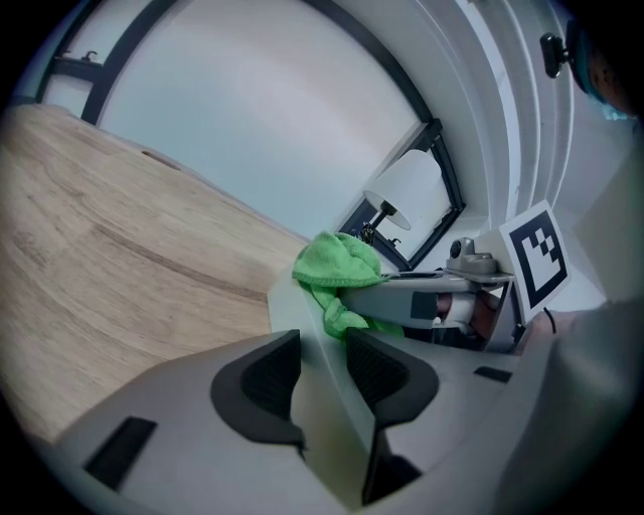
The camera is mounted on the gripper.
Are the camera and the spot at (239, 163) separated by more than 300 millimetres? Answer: Yes.
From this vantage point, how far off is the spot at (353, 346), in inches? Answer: It's roughly 3.5 inches from the lens.
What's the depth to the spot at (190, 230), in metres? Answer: It's 0.159 metres away.
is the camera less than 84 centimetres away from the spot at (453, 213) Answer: No.
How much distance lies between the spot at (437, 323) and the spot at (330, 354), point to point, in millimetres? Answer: That's roughly 76 millimetres.
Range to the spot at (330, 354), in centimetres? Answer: It's roughly 9.1 centimetres from the lens.
